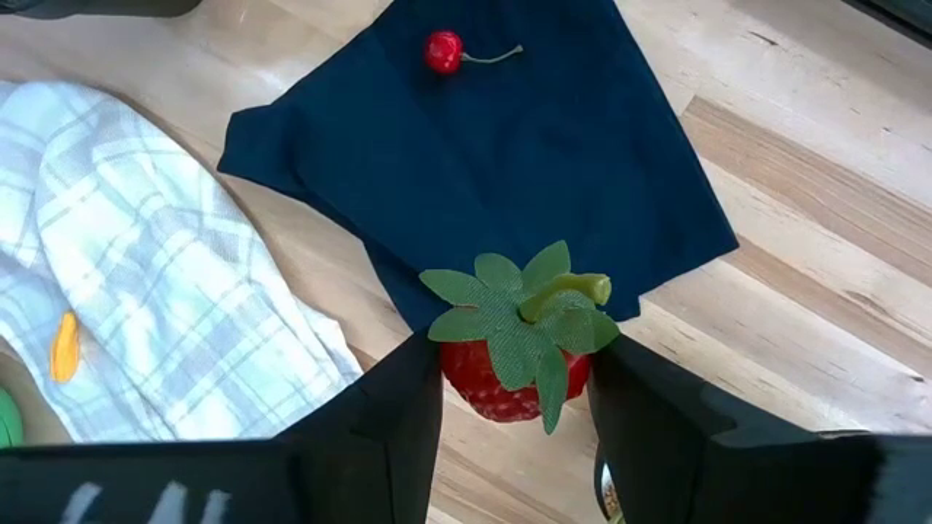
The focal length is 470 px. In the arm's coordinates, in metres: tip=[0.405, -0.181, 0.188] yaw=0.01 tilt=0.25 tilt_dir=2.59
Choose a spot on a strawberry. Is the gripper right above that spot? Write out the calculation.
Strawberry: at (522, 329)
Spot straight below the gripper: (521, 341)
Gap right in the picture ≈ 0.002 m
Gap up in the picture ≈ 0.009 m
Picture right, in the arm's axes = (cos(yaw), sin(yaw)) = (cos(0.01), sin(0.01)) = (1.000, 0.010)
Picture up, in the arm's axes = (-sin(yaw), cos(yaw)) = (-0.010, 1.000)
Move = gap right · picture right + gap up · picture up = 0.002 · (1.000, 0.010) + 0.009 · (-0.010, 1.000) = (0.002, 0.009) m
Goal = tip + move = (0.405, -0.181) + (0.002, 0.009) = (0.407, -0.172) m
Length of the move = √(0.002² + 0.009²) = 0.009 m
Lined up (within 0.02 m)? 0.009 < 0.02, so yes
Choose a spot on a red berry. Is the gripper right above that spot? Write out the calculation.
Red berry: at (444, 44)
Spot straight below the gripper: (521, 341)
Gap right in the picture ≈ -0.064 m
Gap up in the picture ≈ 0.100 m
Picture right, in the arm's axes = (cos(yaw), sin(yaw)) = (cos(0.01), sin(0.01)) = (1.000, 0.010)
Picture up, in the arm's axes = (-sin(yaw), cos(yaw)) = (-0.010, 1.000)
Move = gap right · picture right + gap up · picture up = -0.064 · (1.000, 0.010) + 0.100 · (-0.010, 1.000) = (-0.065, 0.099) m
Goal = tip + move = (0.405, -0.181) + (-0.065, 0.099) = (0.340, -0.082) m
Length of the move = √((-0.065)² + 0.099²) = 0.118 m
Lined up (within 0.02 m)? 0.118 ≥ 0.02, so no
